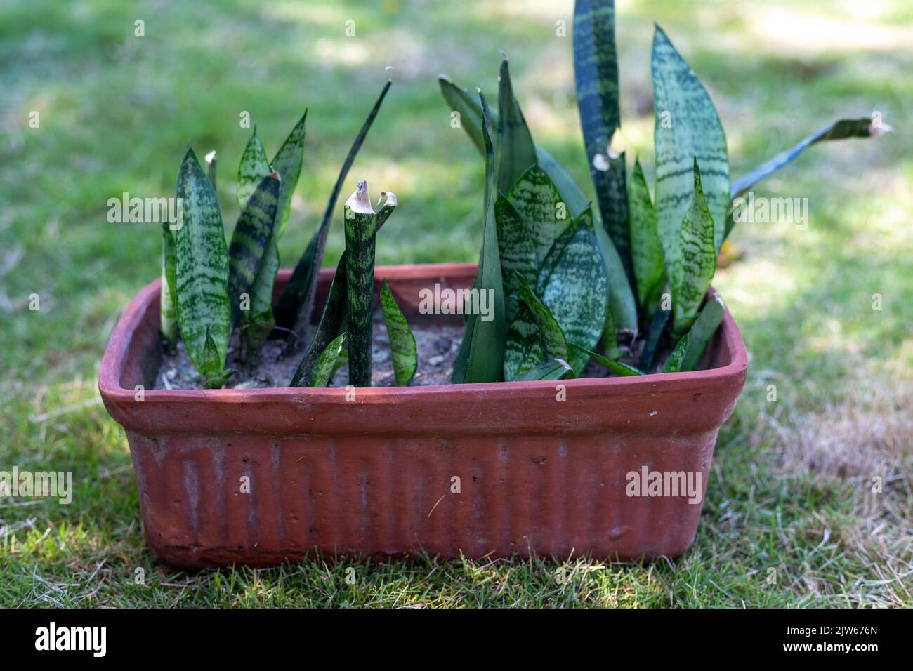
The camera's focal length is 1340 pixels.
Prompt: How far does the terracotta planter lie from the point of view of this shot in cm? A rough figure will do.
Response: 94cm.

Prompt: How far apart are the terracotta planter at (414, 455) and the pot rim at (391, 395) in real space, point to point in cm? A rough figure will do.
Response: 6cm.

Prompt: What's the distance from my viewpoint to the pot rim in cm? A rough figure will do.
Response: 91cm.

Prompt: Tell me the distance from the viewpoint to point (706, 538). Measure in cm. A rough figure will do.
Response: 104cm.

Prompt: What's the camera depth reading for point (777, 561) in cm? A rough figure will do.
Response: 102cm.

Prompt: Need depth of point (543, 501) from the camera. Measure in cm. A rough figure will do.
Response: 97cm.

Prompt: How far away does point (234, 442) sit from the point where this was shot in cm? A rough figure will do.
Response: 93cm.

